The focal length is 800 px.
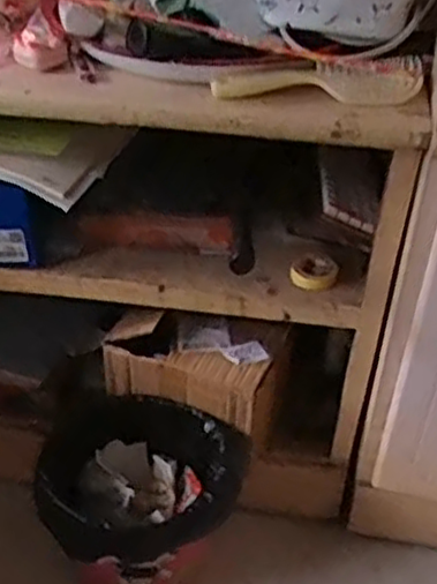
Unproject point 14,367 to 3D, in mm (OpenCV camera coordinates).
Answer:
(-317, 118, 1236)

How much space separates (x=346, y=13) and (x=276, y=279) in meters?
0.327

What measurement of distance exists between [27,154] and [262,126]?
0.299m

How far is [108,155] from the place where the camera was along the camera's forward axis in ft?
3.408

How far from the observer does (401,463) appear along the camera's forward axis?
1142 millimetres

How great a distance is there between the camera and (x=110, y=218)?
1092 millimetres

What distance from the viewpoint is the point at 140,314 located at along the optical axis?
1.118 m

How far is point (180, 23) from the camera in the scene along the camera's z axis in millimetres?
917

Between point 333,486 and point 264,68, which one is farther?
point 333,486

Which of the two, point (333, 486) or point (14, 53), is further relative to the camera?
point (333, 486)

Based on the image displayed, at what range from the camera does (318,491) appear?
1.217 metres

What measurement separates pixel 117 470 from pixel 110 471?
0.010 m

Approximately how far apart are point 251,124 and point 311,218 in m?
0.241

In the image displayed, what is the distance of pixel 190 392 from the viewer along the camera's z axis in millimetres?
1100

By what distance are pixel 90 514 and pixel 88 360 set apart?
0.962ft

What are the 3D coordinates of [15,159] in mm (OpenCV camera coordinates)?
(-249, -159, 1008)

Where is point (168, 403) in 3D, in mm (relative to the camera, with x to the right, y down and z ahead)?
(-69, 156, 1112)

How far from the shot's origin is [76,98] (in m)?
0.902

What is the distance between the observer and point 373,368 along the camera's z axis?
109.1 cm

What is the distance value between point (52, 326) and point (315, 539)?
53.8 centimetres
